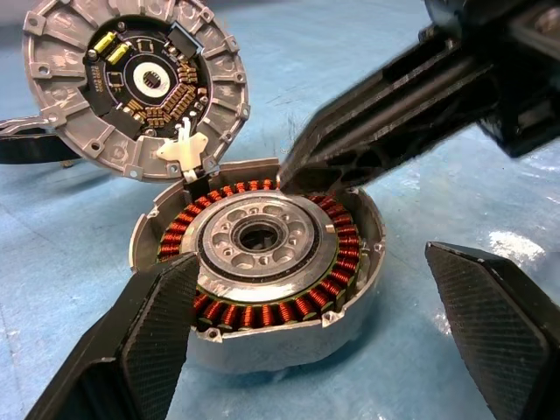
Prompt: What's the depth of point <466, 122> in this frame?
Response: It's roughly 10.0 cm from the lens.

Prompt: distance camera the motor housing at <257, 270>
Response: Roughly 12.2 cm.

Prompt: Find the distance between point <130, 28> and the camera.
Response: Point <130, 28> sits about 14.9 cm away.

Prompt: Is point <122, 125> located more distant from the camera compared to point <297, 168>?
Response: yep

